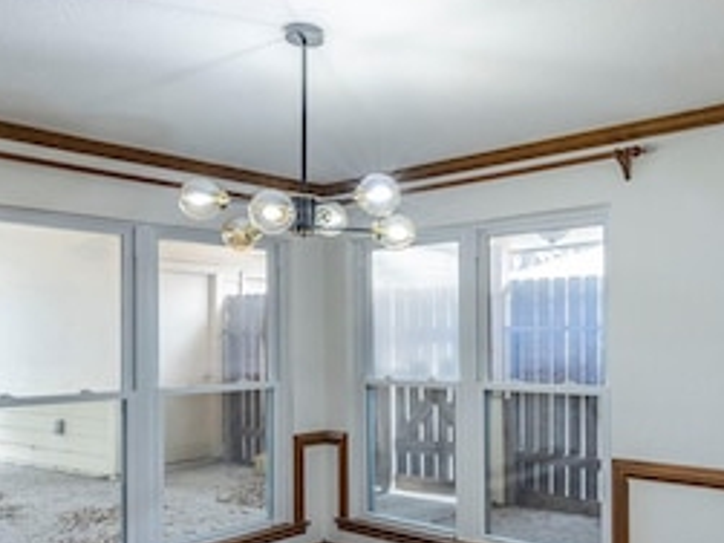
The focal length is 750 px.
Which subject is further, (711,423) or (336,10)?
(711,423)

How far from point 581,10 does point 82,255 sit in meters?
2.95

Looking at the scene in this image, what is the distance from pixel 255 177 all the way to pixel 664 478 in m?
3.01

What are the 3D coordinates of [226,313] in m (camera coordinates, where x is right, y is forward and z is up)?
(-0.80, 4.88, -0.29)

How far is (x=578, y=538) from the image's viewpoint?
3814 millimetres

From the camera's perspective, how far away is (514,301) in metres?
4.26

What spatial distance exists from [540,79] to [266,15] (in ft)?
3.71

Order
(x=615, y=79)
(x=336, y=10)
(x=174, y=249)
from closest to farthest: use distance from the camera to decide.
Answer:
(x=336, y=10) → (x=615, y=79) → (x=174, y=249)

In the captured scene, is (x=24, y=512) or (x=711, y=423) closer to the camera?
(x=711, y=423)

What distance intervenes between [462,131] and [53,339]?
2.36 m

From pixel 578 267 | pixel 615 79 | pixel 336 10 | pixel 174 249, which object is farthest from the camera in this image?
pixel 174 249

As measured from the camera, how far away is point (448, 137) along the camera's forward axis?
397 cm

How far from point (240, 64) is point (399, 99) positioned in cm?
72

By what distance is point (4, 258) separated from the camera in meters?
3.99

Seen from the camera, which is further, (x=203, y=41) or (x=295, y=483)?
(x=295, y=483)

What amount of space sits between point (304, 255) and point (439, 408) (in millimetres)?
1407

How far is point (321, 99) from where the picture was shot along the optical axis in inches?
135

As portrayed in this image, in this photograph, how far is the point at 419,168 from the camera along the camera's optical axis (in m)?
4.57

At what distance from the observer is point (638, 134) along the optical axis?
3550 millimetres

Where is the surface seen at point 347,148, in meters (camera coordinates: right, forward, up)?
(-0.04, 4.26, 0.65)

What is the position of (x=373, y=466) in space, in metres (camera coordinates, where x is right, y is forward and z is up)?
(0.11, 4.97, -1.32)

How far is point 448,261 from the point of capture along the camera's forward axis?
4599 millimetres

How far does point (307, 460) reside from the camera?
5047 millimetres
